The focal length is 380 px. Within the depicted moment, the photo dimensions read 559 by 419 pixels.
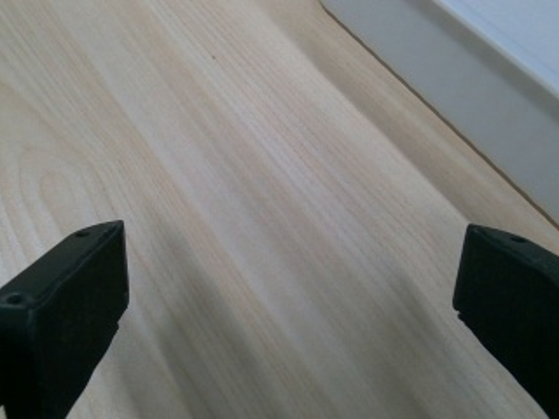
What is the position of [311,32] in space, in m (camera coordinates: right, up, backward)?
(0.012, 0.070, -0.151)

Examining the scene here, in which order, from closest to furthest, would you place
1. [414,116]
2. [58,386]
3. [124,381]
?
[58,386] → [124,381] → [414,116]

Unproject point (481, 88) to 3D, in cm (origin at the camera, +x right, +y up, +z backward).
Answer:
(5.8, 3.5, -11.4)

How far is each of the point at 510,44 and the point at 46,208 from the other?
0.146 m

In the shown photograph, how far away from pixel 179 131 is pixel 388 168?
0.074 meters

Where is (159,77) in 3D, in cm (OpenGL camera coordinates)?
(-4.6, 5.1, -14.3)

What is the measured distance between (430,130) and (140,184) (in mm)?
102

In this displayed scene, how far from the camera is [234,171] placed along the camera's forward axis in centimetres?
12.9

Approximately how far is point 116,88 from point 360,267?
0.111 meters

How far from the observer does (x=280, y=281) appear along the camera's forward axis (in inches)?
4.60

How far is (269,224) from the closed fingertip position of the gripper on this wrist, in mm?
12

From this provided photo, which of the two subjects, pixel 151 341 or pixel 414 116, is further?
pixel 414 116

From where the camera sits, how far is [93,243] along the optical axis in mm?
73

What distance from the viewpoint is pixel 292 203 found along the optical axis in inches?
4.95

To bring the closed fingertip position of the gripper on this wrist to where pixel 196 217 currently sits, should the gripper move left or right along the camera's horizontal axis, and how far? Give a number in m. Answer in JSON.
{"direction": "left", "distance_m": 0.028}

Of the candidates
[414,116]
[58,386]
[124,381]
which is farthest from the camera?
[414,116]

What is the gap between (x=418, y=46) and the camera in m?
0.124

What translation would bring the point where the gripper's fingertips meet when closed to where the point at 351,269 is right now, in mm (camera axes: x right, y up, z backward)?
(21, -10, -6)

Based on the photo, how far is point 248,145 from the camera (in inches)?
5.24

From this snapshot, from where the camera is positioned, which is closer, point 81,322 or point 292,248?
point 81,322

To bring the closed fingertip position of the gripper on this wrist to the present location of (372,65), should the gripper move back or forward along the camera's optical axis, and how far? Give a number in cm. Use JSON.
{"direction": "forward", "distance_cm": 3.3}

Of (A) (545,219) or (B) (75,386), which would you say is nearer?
(B) (75,386)

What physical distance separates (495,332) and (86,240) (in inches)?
3.40

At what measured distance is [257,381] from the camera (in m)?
0.107

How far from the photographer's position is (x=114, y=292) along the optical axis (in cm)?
7.9

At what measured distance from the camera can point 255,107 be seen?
0.455 ft

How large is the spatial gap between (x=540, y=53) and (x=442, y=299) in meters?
0.100
